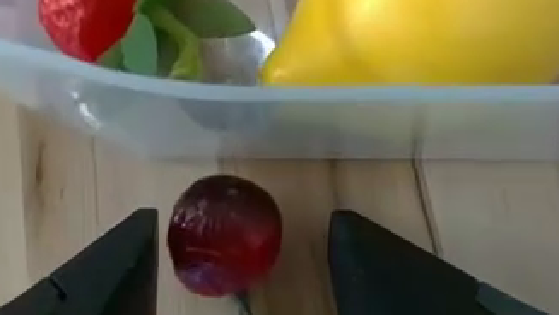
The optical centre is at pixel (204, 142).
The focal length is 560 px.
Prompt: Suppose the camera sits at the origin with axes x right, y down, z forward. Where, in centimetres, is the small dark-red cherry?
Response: [0.4, 1.6, 9.7]

